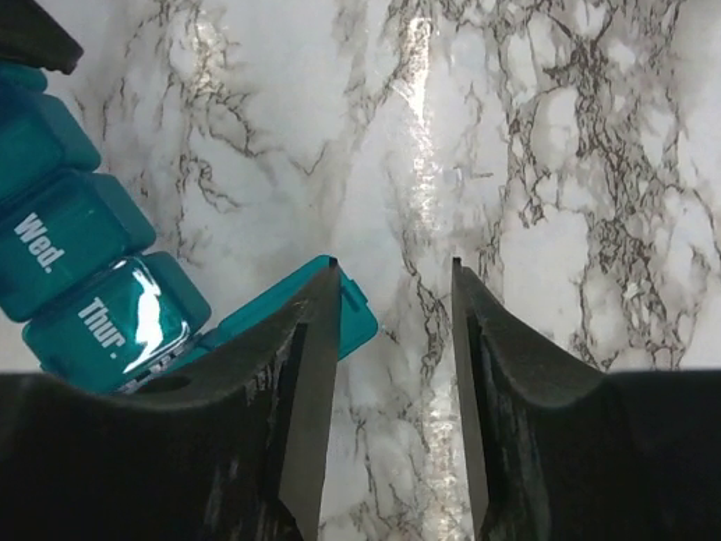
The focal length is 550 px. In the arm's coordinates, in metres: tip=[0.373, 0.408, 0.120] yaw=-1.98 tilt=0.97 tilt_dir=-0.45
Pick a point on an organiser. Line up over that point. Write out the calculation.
Organiser: at (53, 241)
Going straight down, the gripper lands at: (393, 274)
Error right in the image ≈ -0.092 m
Error up in the image ≈ 0.013 m
Image right, in the arm's axes = (cos(yaw), sin(yaw)) = (cos(-1.98), sin(-1.98)) = (-0.398, -0.917)
Image up, in the arm's axes = (-sin(yaw), cos(yaw)) = (0.917, -0.398)
Move = error right × image right + error up × image up = -0.092 × (-0.398, -0.917) + 0.013 × (0.917, -0.398) = (0.049, 0.079) m
Target = tip + move = (0.373, 0.408) + (0.049, 0.079) = (0.422, 0.487) m
Length of the move = √(0.049² + 0.079²) = 0.093 m
Lined up to begin with (within 0.02 m)? 0.093 ≥ 0.02, so no
